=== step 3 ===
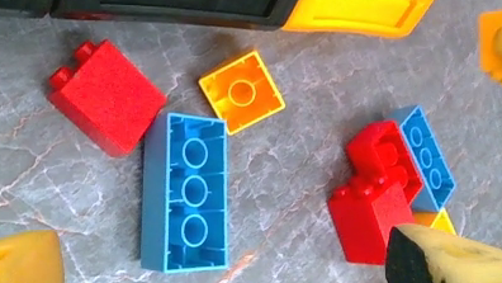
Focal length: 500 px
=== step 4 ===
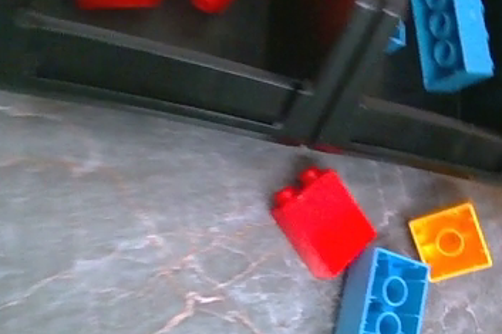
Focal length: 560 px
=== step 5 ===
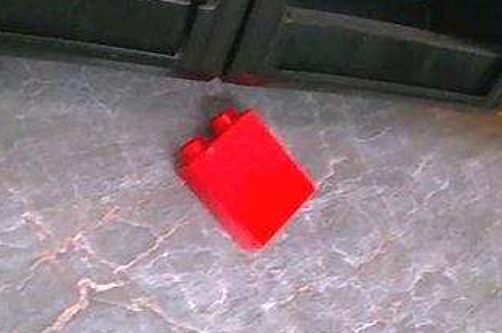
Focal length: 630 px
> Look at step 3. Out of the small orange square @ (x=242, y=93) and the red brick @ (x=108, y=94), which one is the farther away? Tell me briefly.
It's the small orange square.
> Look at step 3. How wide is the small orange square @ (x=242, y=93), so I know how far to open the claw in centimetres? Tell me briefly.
3.2 centimetres wide.
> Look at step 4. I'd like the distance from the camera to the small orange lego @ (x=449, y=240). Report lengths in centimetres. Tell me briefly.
27.6 centimetres.
